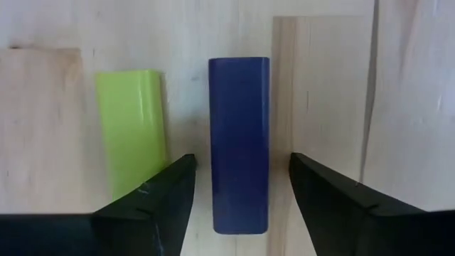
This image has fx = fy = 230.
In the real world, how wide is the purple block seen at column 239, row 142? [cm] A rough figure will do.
2 centimeters
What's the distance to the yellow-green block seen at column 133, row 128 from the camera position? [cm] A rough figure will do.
10 centimeters
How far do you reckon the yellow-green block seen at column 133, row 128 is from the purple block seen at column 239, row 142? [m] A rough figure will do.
0.04 meters
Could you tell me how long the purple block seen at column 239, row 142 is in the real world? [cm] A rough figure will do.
7 centimeters
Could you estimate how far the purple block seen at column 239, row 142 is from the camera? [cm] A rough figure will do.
9 centimeters
